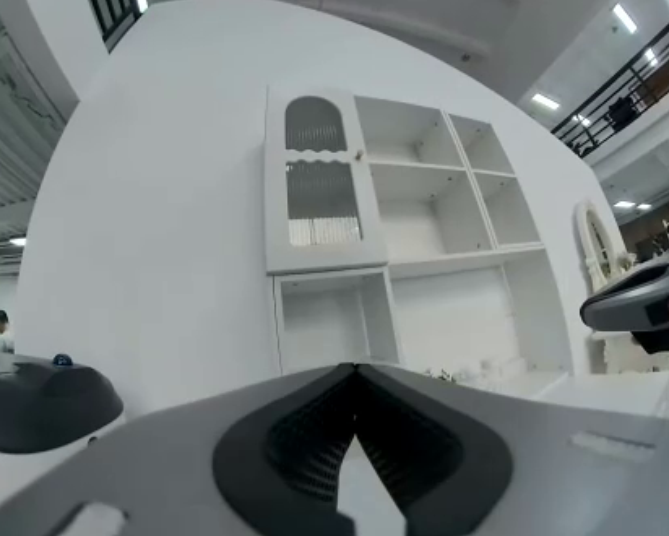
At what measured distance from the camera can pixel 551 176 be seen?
4.258 feet

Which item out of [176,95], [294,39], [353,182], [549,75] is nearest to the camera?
[353,182]

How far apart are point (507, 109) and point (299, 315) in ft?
6.867

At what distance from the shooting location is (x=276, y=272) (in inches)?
21.09

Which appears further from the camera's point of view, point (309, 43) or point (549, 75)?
point (549, 75)

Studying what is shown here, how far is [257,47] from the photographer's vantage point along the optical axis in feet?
3.475

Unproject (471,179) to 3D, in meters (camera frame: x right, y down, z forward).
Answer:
(0.472, -0.304, 0.739)

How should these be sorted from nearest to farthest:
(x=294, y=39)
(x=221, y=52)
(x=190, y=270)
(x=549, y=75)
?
1. (x=190, y=270)
2. (x=221, y=52)
3. (x=294, y=39)
4. (x=549, y=75)

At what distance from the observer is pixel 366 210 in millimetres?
613

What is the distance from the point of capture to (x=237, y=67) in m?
0.990

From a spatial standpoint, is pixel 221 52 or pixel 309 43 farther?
pixel 309 43

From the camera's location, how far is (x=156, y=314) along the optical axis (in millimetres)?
679

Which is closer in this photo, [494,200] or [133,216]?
[133,216]

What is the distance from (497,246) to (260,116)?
105.5 cm

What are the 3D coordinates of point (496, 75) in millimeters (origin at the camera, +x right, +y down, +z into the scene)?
(3071, -3700, 3335)

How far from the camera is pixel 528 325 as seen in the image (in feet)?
2.766

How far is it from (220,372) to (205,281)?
279mm

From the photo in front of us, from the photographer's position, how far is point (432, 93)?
1227mm

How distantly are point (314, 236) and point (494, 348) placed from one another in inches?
33.70

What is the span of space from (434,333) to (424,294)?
147mm

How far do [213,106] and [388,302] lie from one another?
108.6 centimetres

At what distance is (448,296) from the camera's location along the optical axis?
2.894 ft

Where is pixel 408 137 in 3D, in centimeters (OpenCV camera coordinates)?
(32.2, -57.8, 96.5)
